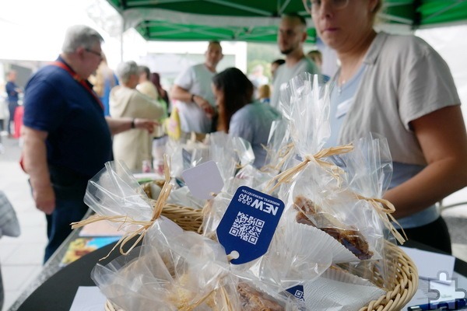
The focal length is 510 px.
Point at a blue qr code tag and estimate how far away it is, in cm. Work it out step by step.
Position in the image: (249, 224)
Endpoints: (232, 263), (262, 193)
Size in pixels = sqrt((262 - 232)^2 + (263 - 193)^2) = 76 px
Physical size ≈ 8.3 cm
Depth = focal length * physical size / size in pixels = 510 * 8.3 / 76 = 55.7 cm
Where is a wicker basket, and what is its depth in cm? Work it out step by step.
Position in the image: (178, 211)
Endpoints: (142, 184), (200, 231)
Size in pixels = sqrt((200 - 142)^2 + (231 - 184)^2) = 75 px
Physical size ≈ 12.4 cm
Depth = focal length * physical size / size in pixels = 510 * 12.4 / 75 = 84.3 cm
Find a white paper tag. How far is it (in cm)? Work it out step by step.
Position in the image: (203, 179)
Endpoints: (181, 176), (222, 182)
Size in pixels = sqrt((222 - 181)^2 + (182 - 176)^2) = 41 px
Physical size ≈ 5.4 cm
Depth = focal length * physical size / size in pixels = 510 * 5.4 / 41 = 67.2 cm
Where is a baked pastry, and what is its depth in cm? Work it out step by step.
Position in the image: (331, 227)
Endpoints: (293, 201), (372, 255)
Size in pixels = sqrt((372 - 293)^2 + (255 - 201)^2) = 96 px
Physical size ≈ 11.5 cm
Depth = focal length * physical size / size in pixels = 510 * 11.5 / 96 = 61.1 cm
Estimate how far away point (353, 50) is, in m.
1.096
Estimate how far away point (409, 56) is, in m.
0.930
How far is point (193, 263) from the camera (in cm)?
56.0
